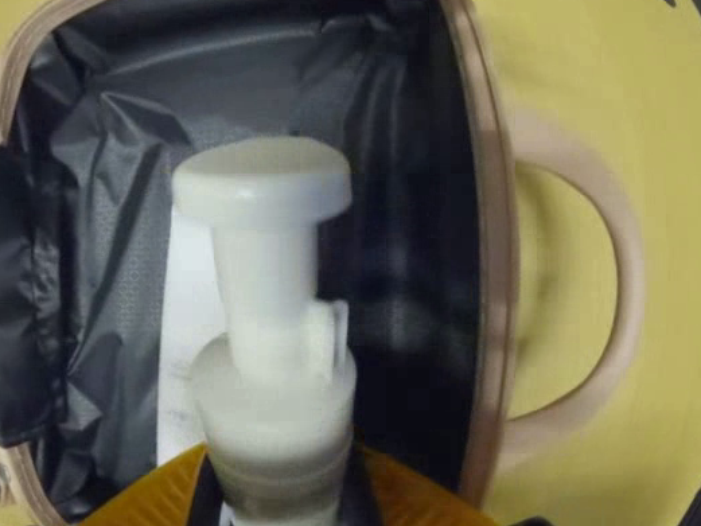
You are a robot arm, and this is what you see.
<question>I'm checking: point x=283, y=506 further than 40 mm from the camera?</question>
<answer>Yes</answer>
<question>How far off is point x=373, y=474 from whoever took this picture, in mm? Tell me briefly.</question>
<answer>The camera is separated from point x=373, y=474 by 121 mm.</answer>
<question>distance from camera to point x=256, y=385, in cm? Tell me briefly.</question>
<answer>Seen from the camera, point x=256, y=385 lies at a depth of 8.9 cm.</answer>
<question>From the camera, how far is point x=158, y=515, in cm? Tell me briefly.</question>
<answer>The z-distance from the camera to point x=158, y=515 is 8.8 cm.</answer>
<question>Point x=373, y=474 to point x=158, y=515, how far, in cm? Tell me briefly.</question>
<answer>The vector from point x=373, y=474 to point x=158, y=515 has a length of 6.5 cm.</answer>
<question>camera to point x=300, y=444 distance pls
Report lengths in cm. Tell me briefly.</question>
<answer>In camera coordinates, point x=300, y=444 has a depth of 8.8 cm.</answer>
